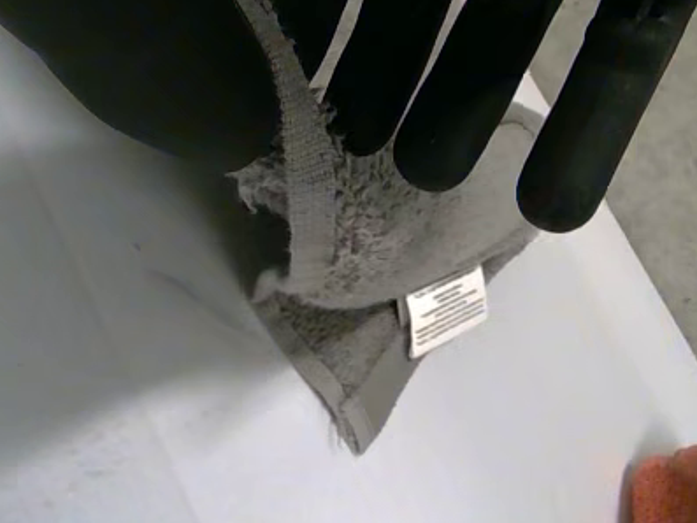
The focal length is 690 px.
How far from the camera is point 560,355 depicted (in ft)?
1.280

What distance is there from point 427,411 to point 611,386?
0.205m

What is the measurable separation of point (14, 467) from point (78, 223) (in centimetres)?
6.7

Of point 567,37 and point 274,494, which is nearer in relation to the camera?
point 274,494

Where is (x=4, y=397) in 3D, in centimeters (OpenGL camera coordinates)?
(-7.7, -3.0, -15.7)

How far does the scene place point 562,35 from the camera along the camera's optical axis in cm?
62.0

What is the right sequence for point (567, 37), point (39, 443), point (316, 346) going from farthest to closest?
point (567, 37), point (316, 346), point (39, 443)

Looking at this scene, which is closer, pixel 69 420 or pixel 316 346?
pixel 69 420

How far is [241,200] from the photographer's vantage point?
0.803 feet

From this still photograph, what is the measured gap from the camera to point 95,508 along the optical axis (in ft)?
0.534

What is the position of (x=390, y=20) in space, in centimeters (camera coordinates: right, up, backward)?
(0.8, 4.7, -13.1)

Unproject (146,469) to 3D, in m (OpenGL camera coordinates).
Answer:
(-0.050, -0.051, -0.176)

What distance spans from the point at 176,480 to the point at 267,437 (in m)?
0.035

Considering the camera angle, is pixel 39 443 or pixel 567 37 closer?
pixel 39 443

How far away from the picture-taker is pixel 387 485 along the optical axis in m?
0.239

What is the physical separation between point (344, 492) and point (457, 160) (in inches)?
5.18

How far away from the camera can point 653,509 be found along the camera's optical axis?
339mm

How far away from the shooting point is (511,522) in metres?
0.285

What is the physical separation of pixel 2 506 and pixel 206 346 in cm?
7.1

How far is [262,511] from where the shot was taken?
0.646 feet

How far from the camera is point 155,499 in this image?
0.175 metres

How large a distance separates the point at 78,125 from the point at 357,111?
0.109 meters

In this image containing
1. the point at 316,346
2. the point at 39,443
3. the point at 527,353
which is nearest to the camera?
the point at 39,443
